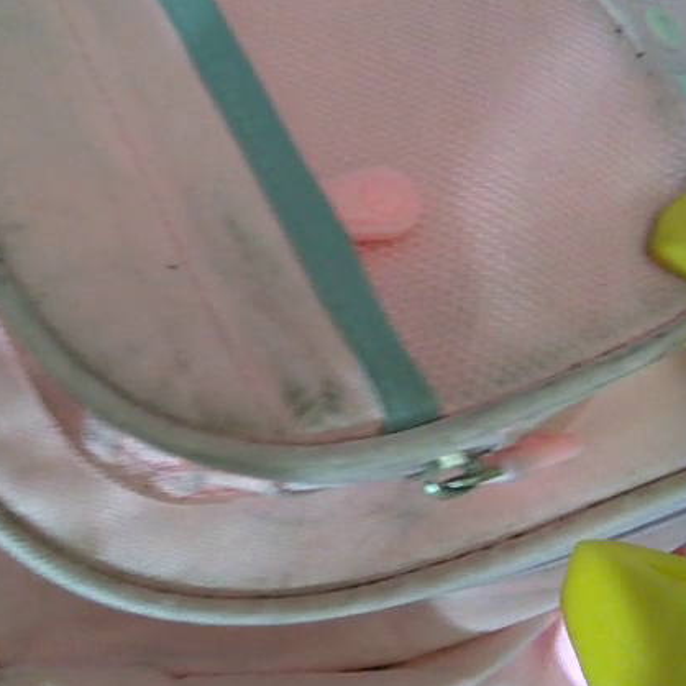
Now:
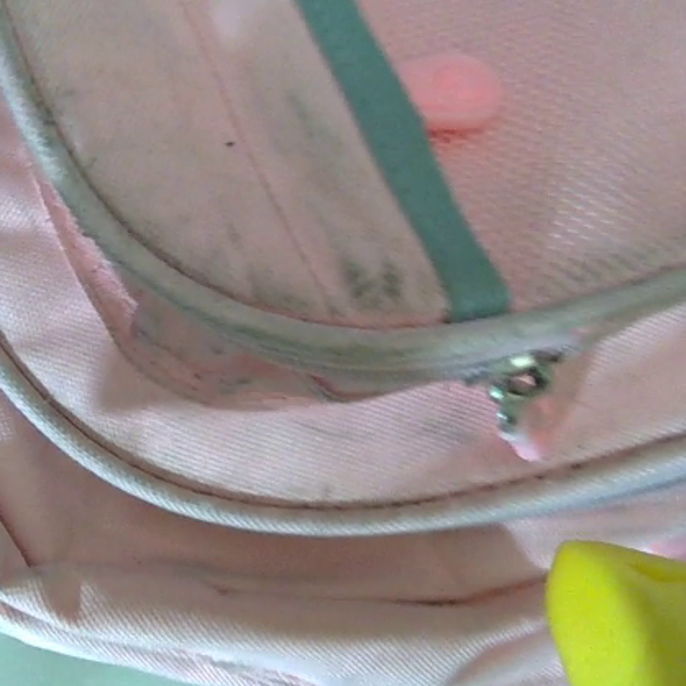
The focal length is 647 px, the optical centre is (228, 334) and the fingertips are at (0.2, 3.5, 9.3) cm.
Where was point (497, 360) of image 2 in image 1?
[431, 461]
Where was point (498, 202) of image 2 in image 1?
[423, 310]
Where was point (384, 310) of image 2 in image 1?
[325, 426]
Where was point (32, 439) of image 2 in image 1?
out of view
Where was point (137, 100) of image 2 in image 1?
[81, 231]
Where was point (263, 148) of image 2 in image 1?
[204, 270]
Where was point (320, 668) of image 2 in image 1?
out of view
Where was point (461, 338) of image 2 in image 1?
[396, 449]
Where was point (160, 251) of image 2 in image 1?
[111, 384]
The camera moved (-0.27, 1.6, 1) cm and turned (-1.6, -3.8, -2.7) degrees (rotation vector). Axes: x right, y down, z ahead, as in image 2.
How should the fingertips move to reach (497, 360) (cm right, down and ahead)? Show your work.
Match in image 1: (431, 461)
Lens distortion: small
Corrected for the turn = (431, 461) rotated by (1.6, 3.8, 2.7) degrees = (472, 456)
Shift in y = 456 - 360 = 96 px
Pixels from centre = 456 - 334 = 122 px
Depth = (focal length · move down - pixels from centre · move ahead) / shift = (647 · 1.6 - 122 · 1) / 96 = (1035.2 - 122) / 96 = 913.2 / 96 = 9.5 cm
Right of the camera = (x - centre x) · depth / focal length = (497 - 228) · 9.5 / 647 = 3.9 cm
Down from the camera = (y - centre y) · depth / focal length = (360 - 334) · 9.5 / 647 = 0.4 cm
Offset = (right, down, depth) - fingertips = (3.9, 0.4, 9.5) - (0.2, 3.5, 9.3) = (3.7, -3.1, 0.2) cm
Would the fingertips close on that exact spot? no
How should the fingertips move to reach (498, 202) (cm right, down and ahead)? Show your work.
Match in image 1: (423, 310)
Lens distortion: small
Corrected for the turn = (423, 310) rotated by (1.6, 3.8, 2.7) degrees = (472, 302)
Shift in y = 302 - 202 = 100 px
Pixels from centre = 302 - 334 = -32 px
Depth = (focal length · move down - pixels from centre · move ahead) / shift = (647 · 1.6 - (-32) · 1) / 100 = (1035.2 - (-32)) / 100 = 1067.2 / 100 = 10.7 cm
Right of the camera = (x - centre x) · depth / focal length = (498 - 228) · 10.7 / 647 = 4.5 cm
Down from the camera = (y - centre y) · depth / focal length = (202 - 334) · 10.7 / 647 = -2.2 cm
Offset = (right, down, depth) - fingertips = (4.5, -2.2, 10.7) - (0.2, 3.5, 9.3) = (4.3, -5.7, 1.4) cm
Would the fingertips close on that exact spot? no
